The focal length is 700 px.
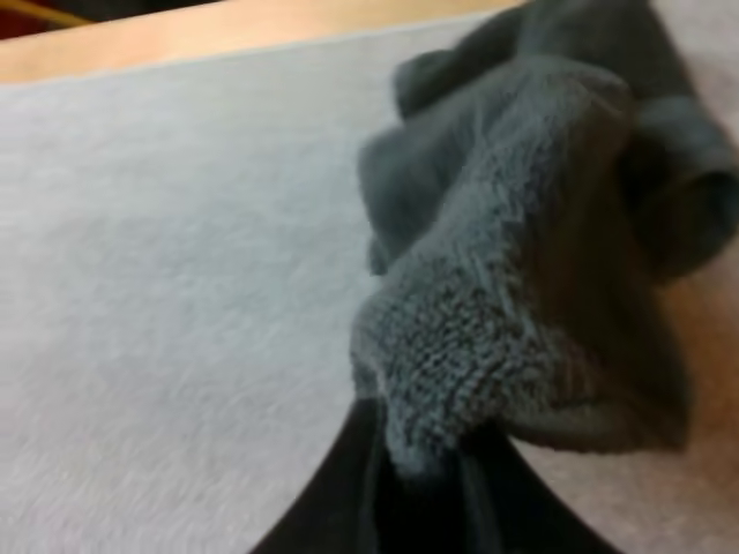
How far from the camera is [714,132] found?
344 mm

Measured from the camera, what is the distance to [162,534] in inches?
15.38

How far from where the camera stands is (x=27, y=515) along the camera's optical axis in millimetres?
425

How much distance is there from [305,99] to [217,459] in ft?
0.800

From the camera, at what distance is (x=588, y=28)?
0.372 m

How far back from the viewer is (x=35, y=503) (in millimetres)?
426

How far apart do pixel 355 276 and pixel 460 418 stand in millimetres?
314

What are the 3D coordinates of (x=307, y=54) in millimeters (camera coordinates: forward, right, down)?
(497, -49, -164)

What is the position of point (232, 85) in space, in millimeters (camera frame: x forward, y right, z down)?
(510, -105, -146)

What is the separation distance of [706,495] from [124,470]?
0.311 m

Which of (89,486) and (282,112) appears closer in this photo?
(89,486)

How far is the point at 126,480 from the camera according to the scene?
0.412 meters

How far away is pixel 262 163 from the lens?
18.57 inches

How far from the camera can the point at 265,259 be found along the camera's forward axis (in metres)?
0.441

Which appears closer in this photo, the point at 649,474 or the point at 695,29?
the point at 649,474

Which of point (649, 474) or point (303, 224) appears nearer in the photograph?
point (649, 474)

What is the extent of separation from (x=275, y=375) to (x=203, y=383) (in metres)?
0.047
